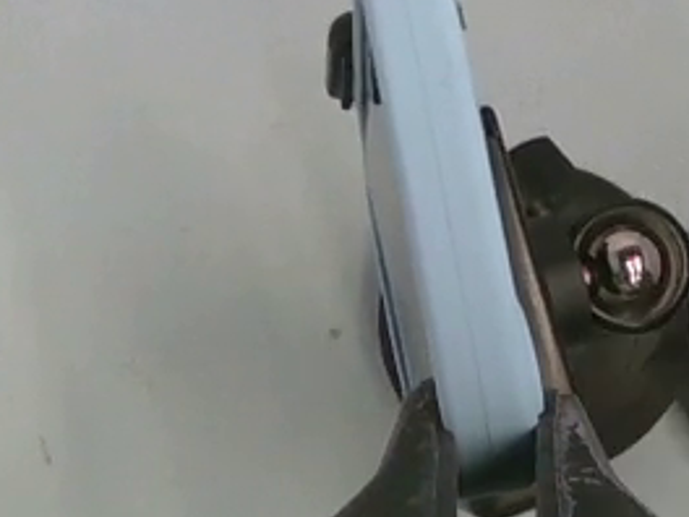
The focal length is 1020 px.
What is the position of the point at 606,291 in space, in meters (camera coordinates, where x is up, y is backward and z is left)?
(-0.006, -0.197, -0.052)

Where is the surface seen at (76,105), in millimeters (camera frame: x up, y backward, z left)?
(58, -411, 100)

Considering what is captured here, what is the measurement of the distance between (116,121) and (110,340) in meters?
0.087

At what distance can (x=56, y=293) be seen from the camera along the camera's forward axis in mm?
384

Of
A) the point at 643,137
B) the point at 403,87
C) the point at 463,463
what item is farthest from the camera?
the point at 643,137

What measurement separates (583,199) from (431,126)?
3.01 inches

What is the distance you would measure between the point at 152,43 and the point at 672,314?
28.2 centimetres

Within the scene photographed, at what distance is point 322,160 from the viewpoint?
0.404 metres

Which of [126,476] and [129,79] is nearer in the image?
[126,476]

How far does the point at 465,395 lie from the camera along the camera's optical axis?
12.6 centimetres

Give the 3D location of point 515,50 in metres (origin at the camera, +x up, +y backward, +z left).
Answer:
(0.087, -0.424, -0.072)

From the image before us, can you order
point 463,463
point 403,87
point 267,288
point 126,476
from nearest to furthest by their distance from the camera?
point 463,463
point 403,87
point 126,476
point 267,288

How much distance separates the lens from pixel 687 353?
0.198 m

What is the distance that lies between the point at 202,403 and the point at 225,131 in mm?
107

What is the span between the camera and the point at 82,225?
0.394 metres

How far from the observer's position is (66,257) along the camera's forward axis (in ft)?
1.276

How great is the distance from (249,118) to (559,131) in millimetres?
124

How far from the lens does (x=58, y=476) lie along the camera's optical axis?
361 millimetres

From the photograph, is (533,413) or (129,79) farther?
(129,79)

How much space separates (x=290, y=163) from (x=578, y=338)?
22.5 centimetres

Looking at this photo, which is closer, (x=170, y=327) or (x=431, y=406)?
(x=431, y=406)

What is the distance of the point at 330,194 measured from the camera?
39.9 centimetres

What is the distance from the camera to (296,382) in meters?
0.373
